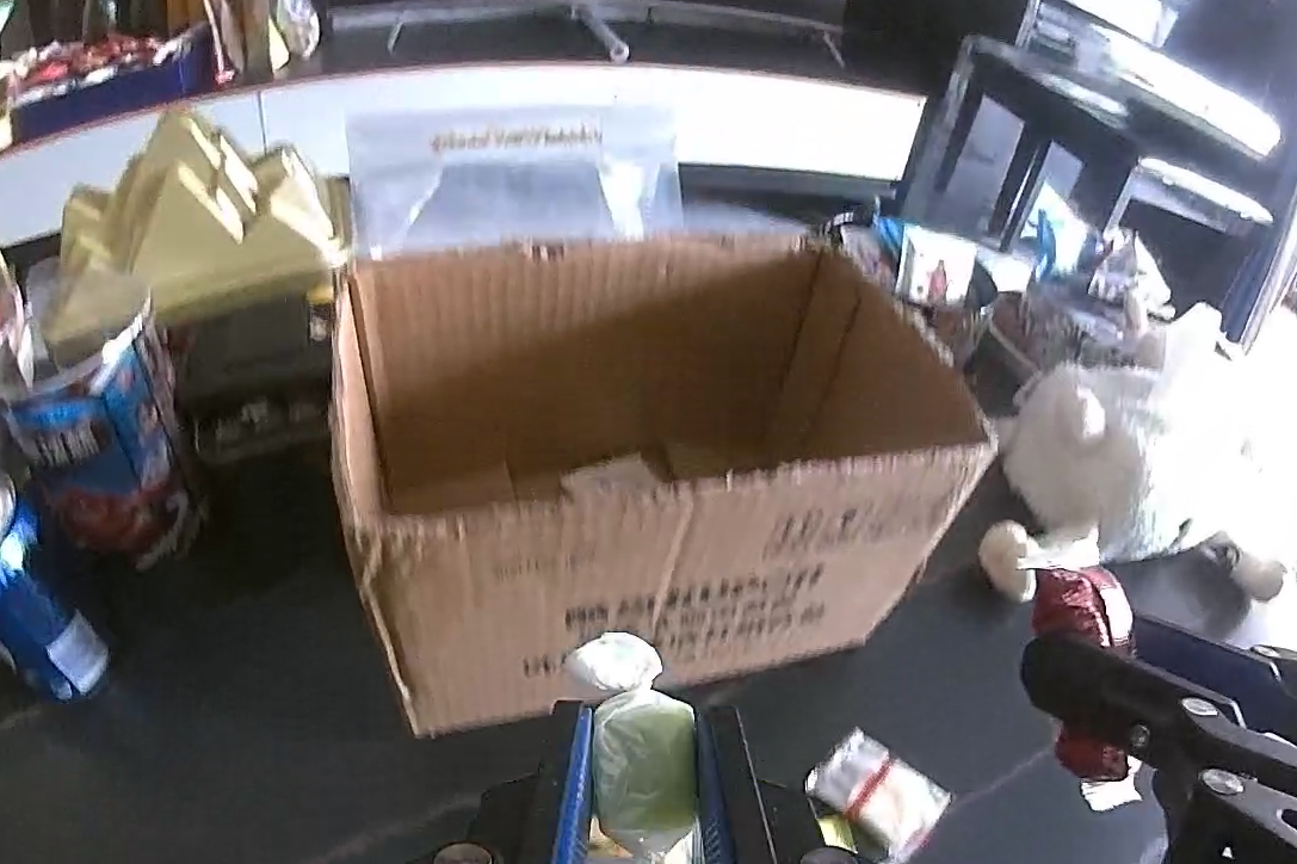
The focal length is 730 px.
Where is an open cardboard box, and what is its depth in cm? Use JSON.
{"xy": [654, 448], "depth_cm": 41.7}
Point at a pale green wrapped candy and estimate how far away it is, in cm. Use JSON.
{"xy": [642, 764], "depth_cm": 11.6}
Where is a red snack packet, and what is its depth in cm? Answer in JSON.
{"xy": [1084, 615], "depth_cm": 14.2}
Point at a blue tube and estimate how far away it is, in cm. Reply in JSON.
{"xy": [99, 436], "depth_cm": 26.5}
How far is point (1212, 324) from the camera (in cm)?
37.5
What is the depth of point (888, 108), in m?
1.267
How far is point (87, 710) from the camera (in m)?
0.286
